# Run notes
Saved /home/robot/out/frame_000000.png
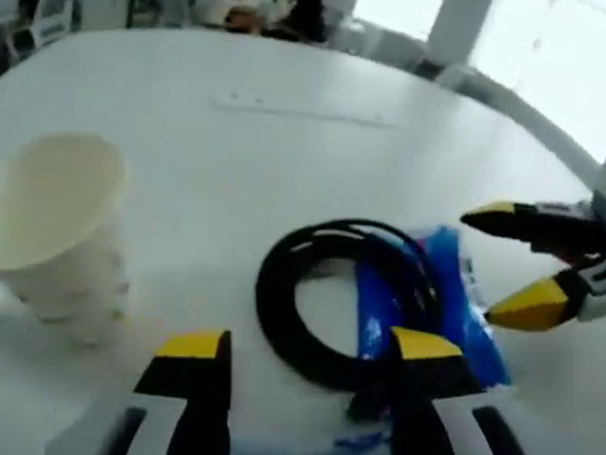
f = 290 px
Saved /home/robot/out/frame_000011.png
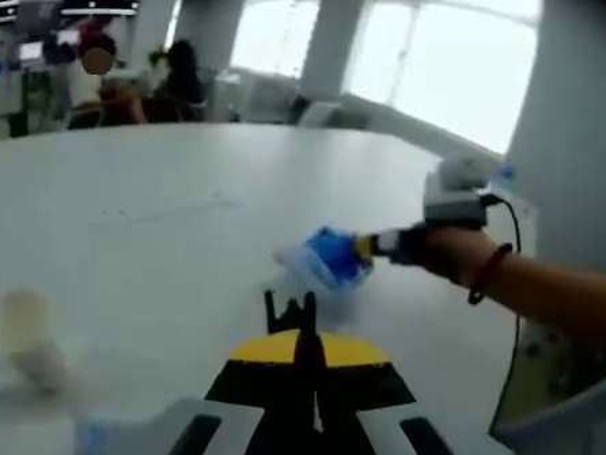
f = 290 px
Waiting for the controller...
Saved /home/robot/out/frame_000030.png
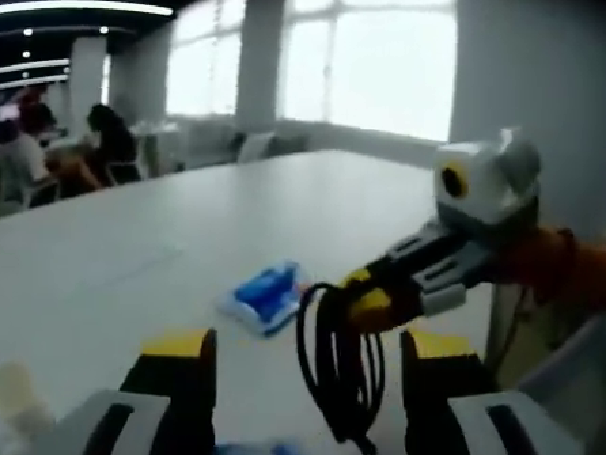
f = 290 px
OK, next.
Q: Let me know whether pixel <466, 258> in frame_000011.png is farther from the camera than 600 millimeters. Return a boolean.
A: False
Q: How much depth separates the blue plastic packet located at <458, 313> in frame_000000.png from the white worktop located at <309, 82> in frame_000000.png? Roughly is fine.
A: 320 millimeters
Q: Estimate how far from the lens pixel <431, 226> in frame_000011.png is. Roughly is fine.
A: 297 millimeters
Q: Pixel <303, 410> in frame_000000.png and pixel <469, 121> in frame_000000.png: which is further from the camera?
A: Pixel <469, 121> in frame_000000.png
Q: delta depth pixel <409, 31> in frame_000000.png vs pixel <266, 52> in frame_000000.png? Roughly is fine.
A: 2116 millimeters
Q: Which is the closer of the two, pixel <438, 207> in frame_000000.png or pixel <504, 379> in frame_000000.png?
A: Pixel <504, 379> in frame_000000.png
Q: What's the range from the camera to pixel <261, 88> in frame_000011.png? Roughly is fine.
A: 2363 millimeters
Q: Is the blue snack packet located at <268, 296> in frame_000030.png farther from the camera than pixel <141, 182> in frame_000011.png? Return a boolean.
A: False
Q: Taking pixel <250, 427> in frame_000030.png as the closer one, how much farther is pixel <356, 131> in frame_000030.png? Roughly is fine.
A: 2270 millimeters
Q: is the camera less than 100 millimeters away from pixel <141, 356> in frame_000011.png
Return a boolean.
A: False
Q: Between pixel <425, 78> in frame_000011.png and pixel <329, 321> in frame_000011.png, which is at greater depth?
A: Pixel <425, 78> in frame_000011.png
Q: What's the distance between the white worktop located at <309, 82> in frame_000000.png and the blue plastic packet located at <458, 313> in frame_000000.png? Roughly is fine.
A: 459 millimeters
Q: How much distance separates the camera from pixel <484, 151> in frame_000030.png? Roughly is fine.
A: 162 millimeters
